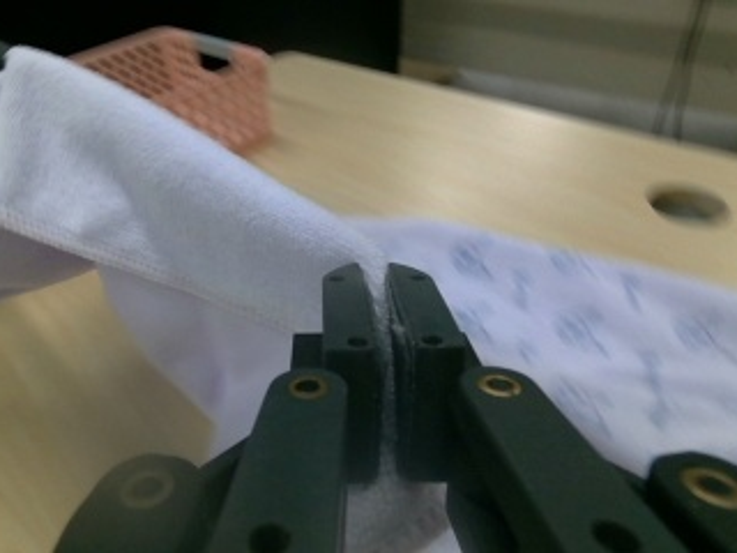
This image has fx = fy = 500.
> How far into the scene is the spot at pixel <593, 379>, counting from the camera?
about 27 centimetres
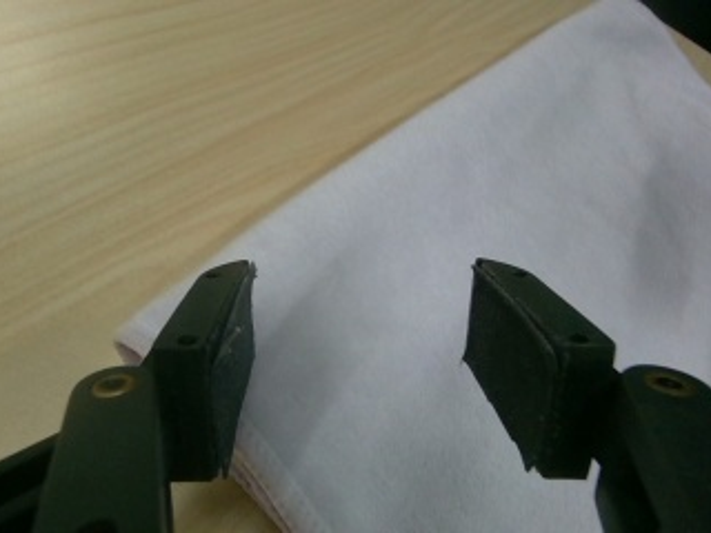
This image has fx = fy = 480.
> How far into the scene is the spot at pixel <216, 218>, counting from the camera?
about 16 centimetres
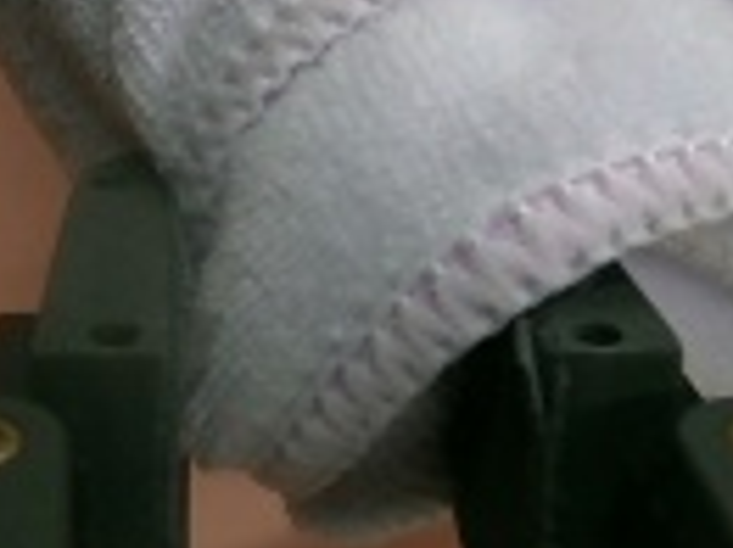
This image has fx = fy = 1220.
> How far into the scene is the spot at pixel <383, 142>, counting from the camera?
about 9 centimetres
